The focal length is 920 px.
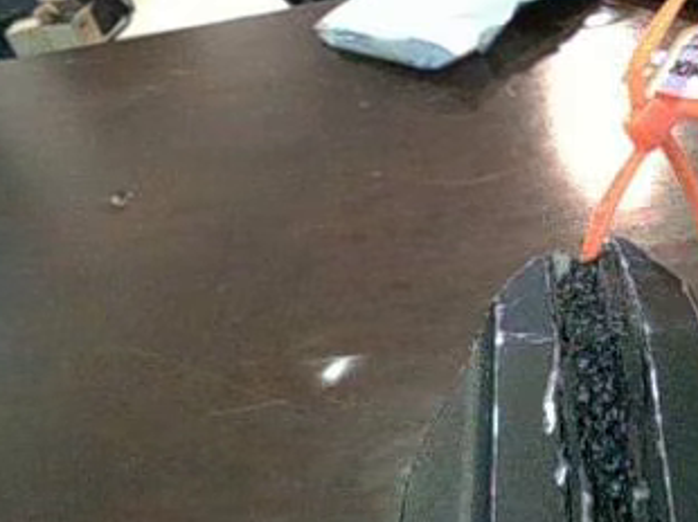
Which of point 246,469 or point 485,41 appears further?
point 485,41

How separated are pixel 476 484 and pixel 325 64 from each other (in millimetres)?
586

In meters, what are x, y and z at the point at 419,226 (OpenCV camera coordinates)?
(0.035, -0.018, 0.455)

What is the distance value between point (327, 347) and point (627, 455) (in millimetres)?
339

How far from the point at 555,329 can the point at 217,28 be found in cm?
71.2

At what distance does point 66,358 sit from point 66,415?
0.04 metres

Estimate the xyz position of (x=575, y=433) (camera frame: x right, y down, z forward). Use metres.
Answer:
(0.019, 0.014, 0.076)

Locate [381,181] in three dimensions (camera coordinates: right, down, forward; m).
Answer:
(0.018, -0.044, 0.500)

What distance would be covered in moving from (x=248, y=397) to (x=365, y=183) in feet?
0.49

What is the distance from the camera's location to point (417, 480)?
8.3 centimetres

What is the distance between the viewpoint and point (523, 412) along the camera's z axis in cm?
7.8

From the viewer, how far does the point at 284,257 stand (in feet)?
1.55

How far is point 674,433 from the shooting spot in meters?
0.07

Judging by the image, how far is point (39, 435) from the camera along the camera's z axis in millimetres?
432

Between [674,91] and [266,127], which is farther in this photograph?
[266,127]

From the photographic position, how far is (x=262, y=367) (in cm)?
41.4

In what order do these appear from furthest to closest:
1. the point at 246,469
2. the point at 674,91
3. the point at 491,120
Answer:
the point at 491,120
the point at 246,469
the point at 674,91

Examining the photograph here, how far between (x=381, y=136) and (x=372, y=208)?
0.237 ft

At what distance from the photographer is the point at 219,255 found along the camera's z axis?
495 millimetres

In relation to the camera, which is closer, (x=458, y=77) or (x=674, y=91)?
(x=674, y=91)

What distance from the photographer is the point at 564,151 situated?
0.46 m

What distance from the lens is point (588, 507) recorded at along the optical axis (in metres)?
0.07

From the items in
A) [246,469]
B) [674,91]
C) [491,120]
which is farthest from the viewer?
[491,120]
